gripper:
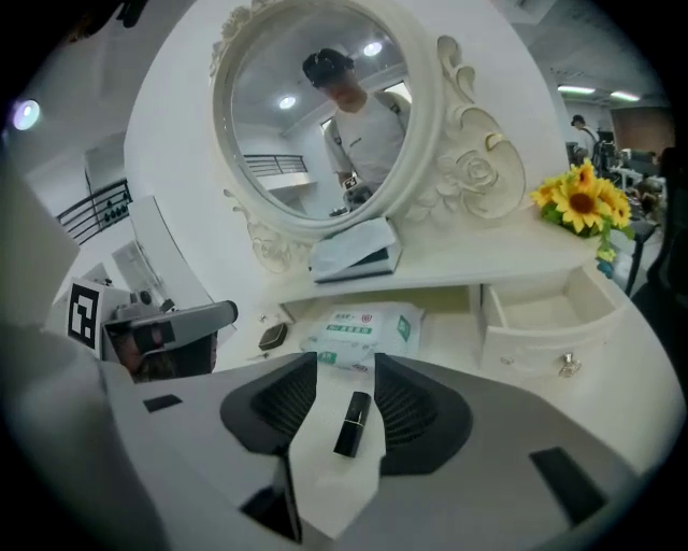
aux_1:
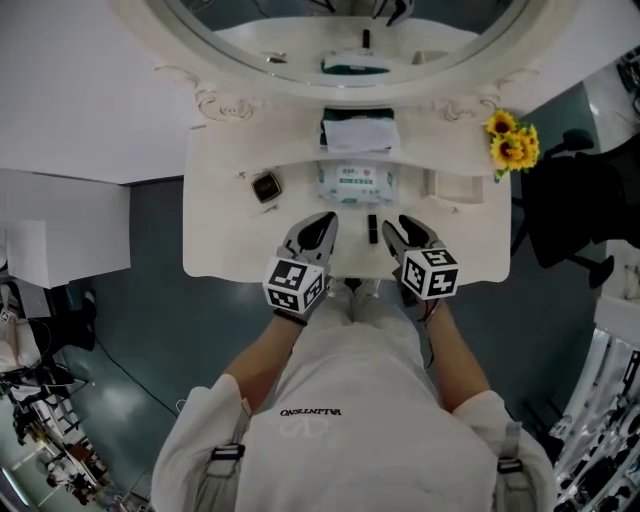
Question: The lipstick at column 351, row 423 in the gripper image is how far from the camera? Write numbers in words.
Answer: Fourteen centimetres

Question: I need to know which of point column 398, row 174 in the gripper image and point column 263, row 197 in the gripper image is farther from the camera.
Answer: Point column 263, row 197 in the gripper image

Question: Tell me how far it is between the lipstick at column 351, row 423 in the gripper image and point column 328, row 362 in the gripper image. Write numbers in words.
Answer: Nine centimetres

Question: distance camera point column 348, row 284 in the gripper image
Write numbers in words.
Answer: Twenty-seven centimetres

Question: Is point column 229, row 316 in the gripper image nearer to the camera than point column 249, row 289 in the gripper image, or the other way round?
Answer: Point column 229, row 316 in the gripper image

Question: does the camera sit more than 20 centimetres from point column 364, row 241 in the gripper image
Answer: Yes

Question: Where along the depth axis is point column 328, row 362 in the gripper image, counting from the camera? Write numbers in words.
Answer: Twenty-one centimetres

